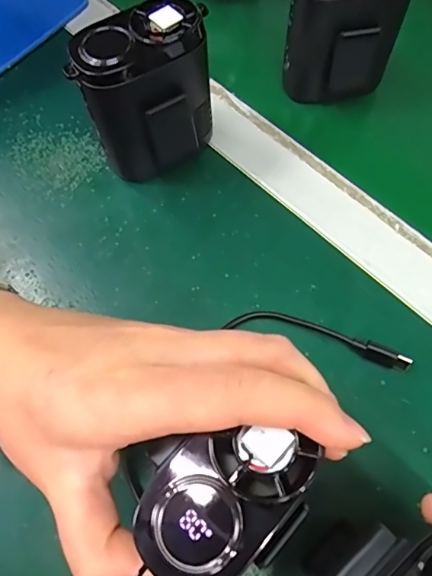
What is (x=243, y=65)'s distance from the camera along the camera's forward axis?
1.544 feet

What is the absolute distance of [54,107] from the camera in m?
0.310

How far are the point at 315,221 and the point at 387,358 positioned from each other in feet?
0.289

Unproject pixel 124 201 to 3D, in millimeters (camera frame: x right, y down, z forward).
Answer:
(-55, -52, 279)

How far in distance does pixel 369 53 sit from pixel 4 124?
24.1cm

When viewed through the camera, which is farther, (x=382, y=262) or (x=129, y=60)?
(x=382, y=262)

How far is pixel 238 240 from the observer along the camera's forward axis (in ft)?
0.873

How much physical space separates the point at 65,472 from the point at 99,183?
0.184m

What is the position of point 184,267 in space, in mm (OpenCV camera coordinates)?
(-18, -12, 260)

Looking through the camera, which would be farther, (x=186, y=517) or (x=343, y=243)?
(x=343, y=243)

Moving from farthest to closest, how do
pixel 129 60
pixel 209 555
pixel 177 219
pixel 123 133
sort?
pixel 177 219
pixel 123 133
pixel 129 60
pixel 209 555

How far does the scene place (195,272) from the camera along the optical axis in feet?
0.848

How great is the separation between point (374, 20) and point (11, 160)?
23.4cm

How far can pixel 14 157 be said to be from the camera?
29.8cm

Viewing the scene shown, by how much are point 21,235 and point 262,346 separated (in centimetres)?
18.4

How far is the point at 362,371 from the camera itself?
0.766 ft

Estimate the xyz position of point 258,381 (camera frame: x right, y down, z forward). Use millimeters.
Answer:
(13, 28, 137)

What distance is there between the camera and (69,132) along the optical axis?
0.304 metres

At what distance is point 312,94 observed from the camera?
30.6cm

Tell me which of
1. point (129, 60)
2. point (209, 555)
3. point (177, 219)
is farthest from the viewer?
point (177, 219)

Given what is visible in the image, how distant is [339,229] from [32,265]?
0.177m

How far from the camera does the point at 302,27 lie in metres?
0.271

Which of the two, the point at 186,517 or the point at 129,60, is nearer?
the point at 186,517
